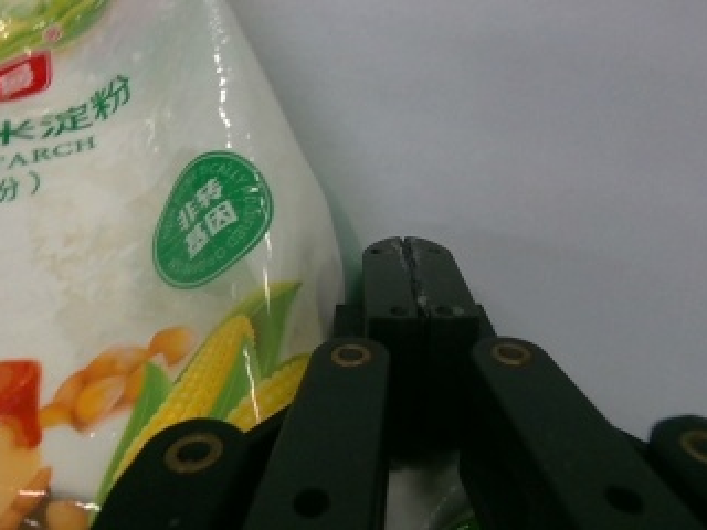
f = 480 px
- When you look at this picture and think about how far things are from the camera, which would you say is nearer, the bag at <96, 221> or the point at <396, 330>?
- the point at <396, 330>
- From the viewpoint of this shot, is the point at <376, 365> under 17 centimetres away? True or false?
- true
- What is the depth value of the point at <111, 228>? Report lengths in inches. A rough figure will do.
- 5 inches
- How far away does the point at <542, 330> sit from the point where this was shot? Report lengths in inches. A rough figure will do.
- 5 inches
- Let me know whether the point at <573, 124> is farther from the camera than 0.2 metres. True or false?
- false
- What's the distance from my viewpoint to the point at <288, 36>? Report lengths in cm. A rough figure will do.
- 16 centimetres
